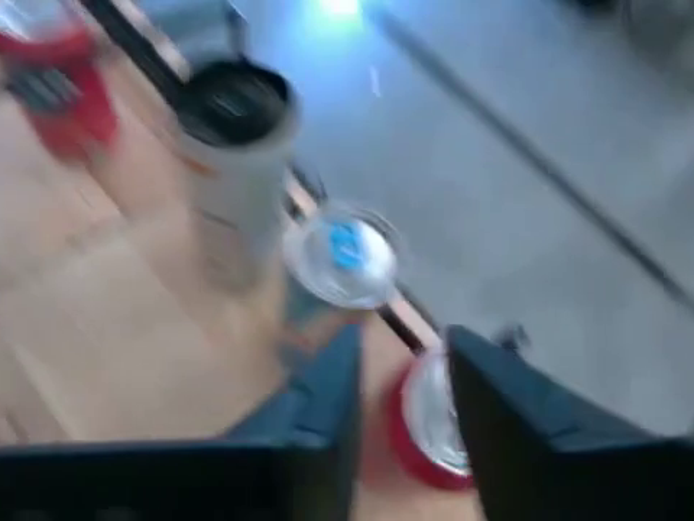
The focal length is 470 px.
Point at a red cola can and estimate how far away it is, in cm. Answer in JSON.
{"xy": [33, 31], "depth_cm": 29.9}
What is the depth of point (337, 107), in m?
1.685
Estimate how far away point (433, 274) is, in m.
1.439
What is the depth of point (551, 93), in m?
2.011
